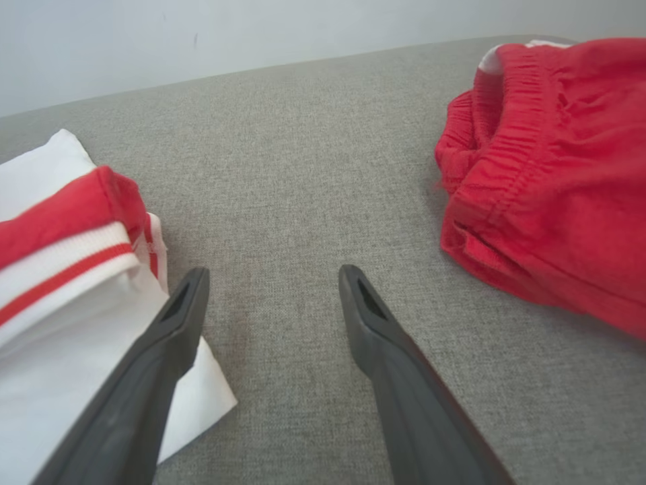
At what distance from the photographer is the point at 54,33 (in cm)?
42.6

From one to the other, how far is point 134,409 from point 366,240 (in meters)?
0.13

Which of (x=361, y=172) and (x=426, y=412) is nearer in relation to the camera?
(x=426, y=412)

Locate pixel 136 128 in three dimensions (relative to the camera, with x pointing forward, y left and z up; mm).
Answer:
(254, 152, 94)

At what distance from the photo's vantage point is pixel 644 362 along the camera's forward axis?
13.2 cm

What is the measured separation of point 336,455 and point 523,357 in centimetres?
8.0

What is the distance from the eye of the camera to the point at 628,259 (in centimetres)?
10.9

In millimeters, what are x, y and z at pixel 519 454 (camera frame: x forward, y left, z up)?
(116, -65, -71)

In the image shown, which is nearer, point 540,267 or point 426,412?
point 426,412

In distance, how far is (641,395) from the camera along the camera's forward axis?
0.411 feet

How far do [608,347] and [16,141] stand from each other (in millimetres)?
416

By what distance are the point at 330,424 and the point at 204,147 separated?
0.19 meters

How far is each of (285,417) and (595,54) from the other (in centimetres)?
19.8

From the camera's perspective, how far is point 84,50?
448 millimetres

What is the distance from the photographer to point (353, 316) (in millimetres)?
91

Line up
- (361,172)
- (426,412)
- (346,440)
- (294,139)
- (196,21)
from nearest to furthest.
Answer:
1. (426,412)
2. (346,440)
3. (361,172)
4. (294,139)
5. (196,21)

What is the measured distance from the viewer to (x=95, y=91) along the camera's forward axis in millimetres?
492

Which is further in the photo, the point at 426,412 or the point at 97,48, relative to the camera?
the point at 97,48

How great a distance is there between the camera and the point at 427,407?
0.07m

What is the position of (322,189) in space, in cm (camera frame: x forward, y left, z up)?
(19.1, 0.0, 3.0)

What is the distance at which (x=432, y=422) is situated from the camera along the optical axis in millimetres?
64

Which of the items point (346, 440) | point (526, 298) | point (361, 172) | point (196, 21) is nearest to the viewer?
point (346, 440)

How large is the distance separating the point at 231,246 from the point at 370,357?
0.346 feet
